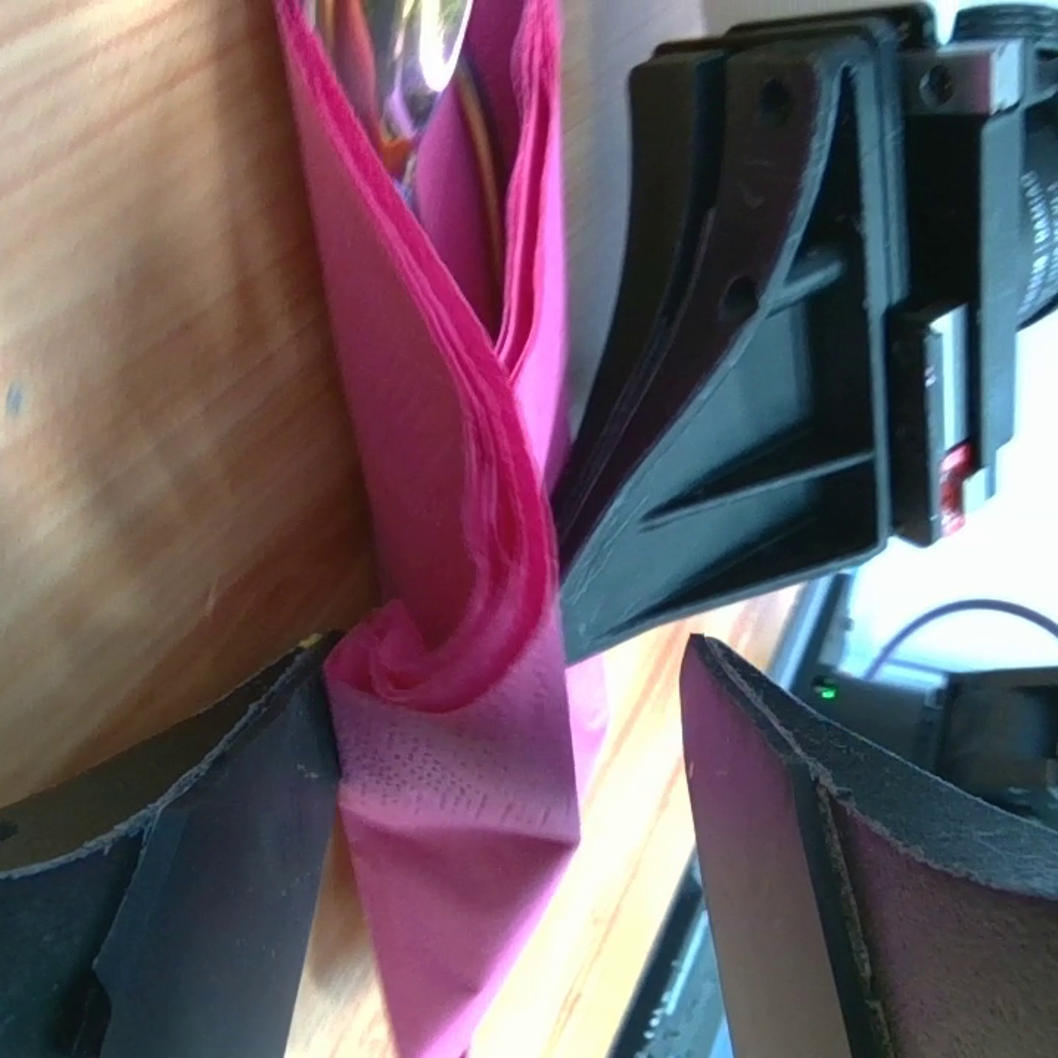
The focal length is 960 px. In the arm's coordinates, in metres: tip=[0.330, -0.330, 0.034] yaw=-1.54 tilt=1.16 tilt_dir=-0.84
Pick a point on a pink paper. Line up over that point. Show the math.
Pink paper: pixel (464, 746)
Where the gripper would land: (371, 631)
Error right in the picture ≈ -0.018 m, after correcting for the viewing angle (in raw pixels, the point is right of the landing spot)
Error up in the picture ≈ -0.006 m
Picture right, in the arm's axes = (cos(yaw), sin(yaw)) = (cos(-1.54), sin(-1.54)) = (0.031, -1.000)
Picture up, in the arm's axes = (-sin(yaw), cos(yaw)) = (1.000, 0.031)
Move = error right · picture right + error up · picture up = -0.018 · (0.031, -1.000) + (-0.006) · (1.000, 0.031) = (-0.007, 0.018) m
Goal = tip + move = (0.330, -0.330) + (-0.007, 0.018) = (0.323, -0.312) m
Distance to move = √((-0.007)² + 0.018²) = 0.019 m
Lined up before the move (within 0.02 m)? 0.019 < 0.02, so yes
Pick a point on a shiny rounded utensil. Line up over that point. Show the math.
Shiny rounded utensil: pixel (366, 49)
Where the gripper would land: (371, 631)
Error right in the picture ≈ -0.007 m
Error up in the picture ≈ 0.088 m
Picture right, in the arm's axes = (cos(yaw), sin(yaw)) = (cos(-1.54), sin(-1.54)) = (0.031, -1.000)
Picture up, in the arm's axes = (-sin(yaw), cos(yaw)) = (1.000, 0.031)
Move = error right · picture right + error up · picture up = -0.007 · (0.031, -1.000) + 0.088 · (1.000, 0.031) = (0.088, 0.010) m
Goal = tip + move = (0.330, -0.330) + (0.088, 0.010) = (0.418, -0.320) m
Distance to move = √(0.088² + 0.010²) = 0.089 m
Lined up before the move (within 0.02 m)? 0.089 ≥ 0.02, so no
